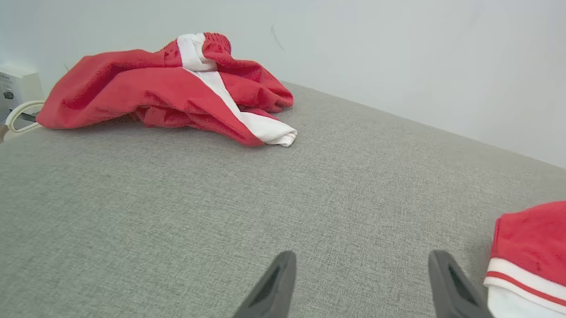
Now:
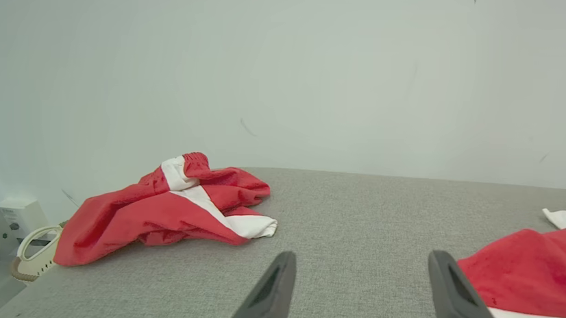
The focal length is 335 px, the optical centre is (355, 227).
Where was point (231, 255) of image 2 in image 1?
[239, 155]
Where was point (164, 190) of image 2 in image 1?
[176, 64]
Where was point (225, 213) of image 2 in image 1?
[240, 108]
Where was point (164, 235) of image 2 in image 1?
[167, 115]
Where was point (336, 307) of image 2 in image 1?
[351, 235]
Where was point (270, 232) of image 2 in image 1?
[287, 142]
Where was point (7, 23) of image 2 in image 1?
out of view
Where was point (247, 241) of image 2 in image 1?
[260, 144]
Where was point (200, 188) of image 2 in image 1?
[217, 75]
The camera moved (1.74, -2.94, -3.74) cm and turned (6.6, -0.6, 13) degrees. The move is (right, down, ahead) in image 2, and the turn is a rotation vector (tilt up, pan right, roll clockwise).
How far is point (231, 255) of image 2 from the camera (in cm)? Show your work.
In image 1: (239, 155)
Lens distortion: small
With the camera's turn undone = (239, 155) rotated by (-6.6, 0.6, -13) degrees = (236, 221)
Disparity in y = 221 − 255 = -34 px
Pixels from centre = 221 − 227 = -6 px
Depth = (focal length × move down − pixels from centre × move ahead) / disparity = (335 × (-2.94) − (-6) × (-3.74)) / (-34) = (-984.9 − 22.44) / (-34) = -1007.34 / (-34) = 29.6 cm
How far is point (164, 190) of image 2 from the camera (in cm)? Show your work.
In image 1: (176, 64)
Lens distortion: small
With the camera's turn undone = (176, 64) rotated by (-6.6, 0.6, -13) degrees = (161, 151)
Disparity in y = 151 − 190 = -39 px
Pixels from centre = 151 − 227 = -76 px
Depth = (focal length × move down − pixels from centre × move ahead) / disparity = (335 × (-2.94) − (-76) × (-3.74)) / (-39) = (-984.9 − 284.24) / (-39) = -1269.14 / (-39) = 32.5 cm
